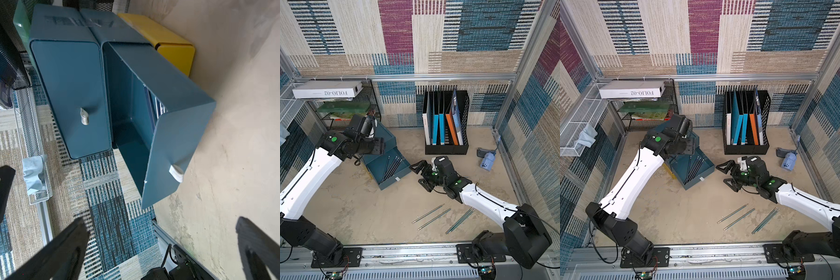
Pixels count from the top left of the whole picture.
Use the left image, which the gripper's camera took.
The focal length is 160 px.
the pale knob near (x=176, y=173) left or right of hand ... right
